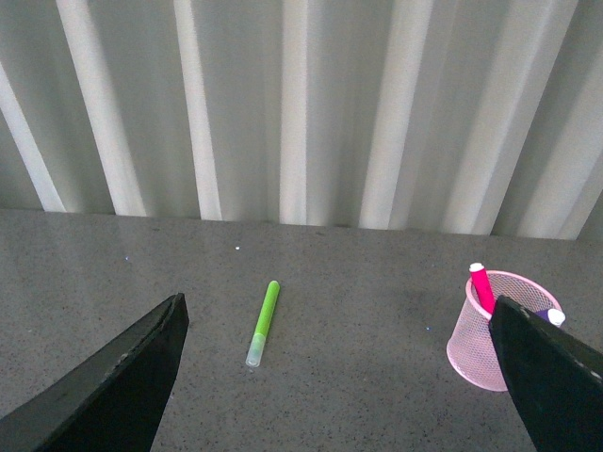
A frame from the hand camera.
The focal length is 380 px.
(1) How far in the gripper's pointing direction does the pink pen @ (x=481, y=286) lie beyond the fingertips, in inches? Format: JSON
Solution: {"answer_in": 8.2}
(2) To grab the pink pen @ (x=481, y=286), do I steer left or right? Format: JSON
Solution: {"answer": "right"}
